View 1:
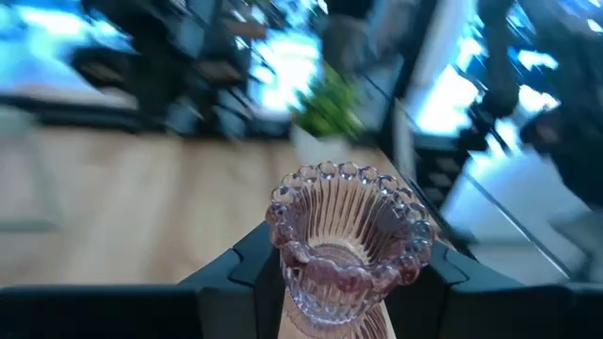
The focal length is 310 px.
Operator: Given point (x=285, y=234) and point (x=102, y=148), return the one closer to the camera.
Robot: Going with point (x=285, y=234).
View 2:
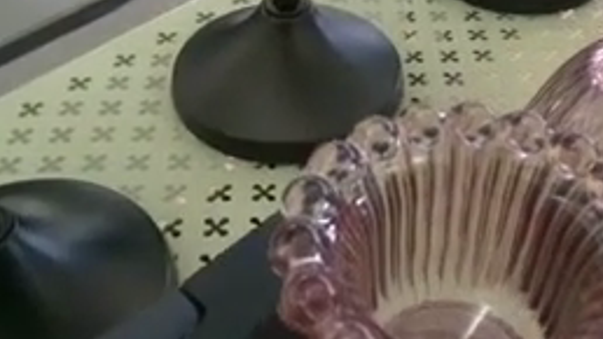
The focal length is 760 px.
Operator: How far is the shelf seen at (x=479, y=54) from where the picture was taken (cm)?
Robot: Looks like 24.0 centimetres.
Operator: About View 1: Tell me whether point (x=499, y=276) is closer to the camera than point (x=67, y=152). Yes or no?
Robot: Yes.
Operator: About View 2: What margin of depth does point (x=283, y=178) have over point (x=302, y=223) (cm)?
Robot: Estimated 12.8 centimetres.
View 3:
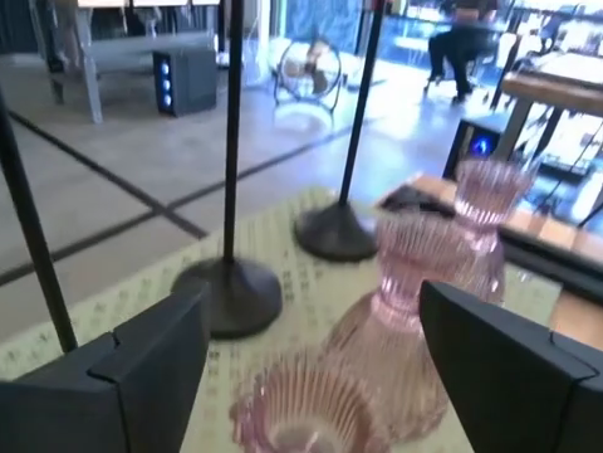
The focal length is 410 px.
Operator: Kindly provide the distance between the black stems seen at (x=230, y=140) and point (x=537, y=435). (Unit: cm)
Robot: ~16.7 centimetres
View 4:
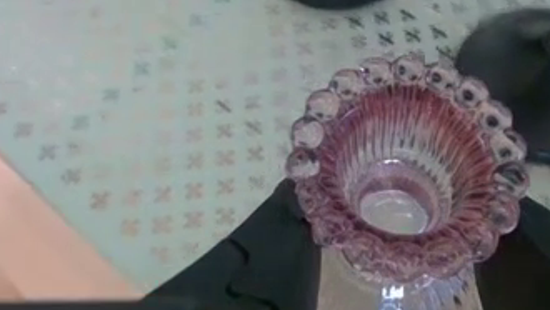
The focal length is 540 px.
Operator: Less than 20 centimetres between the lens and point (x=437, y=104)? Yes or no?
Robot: Yes.
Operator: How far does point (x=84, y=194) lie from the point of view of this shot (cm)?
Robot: About 20.4 centimetres.
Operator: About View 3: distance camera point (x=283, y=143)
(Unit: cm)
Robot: Point (x=283, y=143) sits about 297.6 centimetres away.
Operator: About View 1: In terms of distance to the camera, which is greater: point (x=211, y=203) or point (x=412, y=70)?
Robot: Probably point (x=412, y=70).
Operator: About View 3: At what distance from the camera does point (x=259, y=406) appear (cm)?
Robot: That's 10.1 centimetres.
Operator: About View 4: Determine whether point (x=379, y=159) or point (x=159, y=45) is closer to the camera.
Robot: Point (x=379, y=159) is in front.
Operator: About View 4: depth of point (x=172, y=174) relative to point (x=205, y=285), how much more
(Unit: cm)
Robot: Around 13.6 centimetres, I think.
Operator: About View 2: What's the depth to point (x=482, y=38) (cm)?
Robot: About 24.6 centimetres from the camera.
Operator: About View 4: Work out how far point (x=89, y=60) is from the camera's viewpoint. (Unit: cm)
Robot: About 23.0 centimetres.
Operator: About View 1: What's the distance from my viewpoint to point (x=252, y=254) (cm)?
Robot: Maybe 7.1 centimetres.
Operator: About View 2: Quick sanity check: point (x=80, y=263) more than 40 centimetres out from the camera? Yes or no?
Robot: No.
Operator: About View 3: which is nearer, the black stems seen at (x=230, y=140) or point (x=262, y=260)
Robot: The black stems seen at (x=230, y=140) is closest.
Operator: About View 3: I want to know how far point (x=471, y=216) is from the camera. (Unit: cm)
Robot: About 23.9 centimetres.
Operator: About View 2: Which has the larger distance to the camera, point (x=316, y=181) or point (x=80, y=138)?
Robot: Point (x=80, y=138), by depth.
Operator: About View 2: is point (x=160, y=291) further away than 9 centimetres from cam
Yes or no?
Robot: Yes.
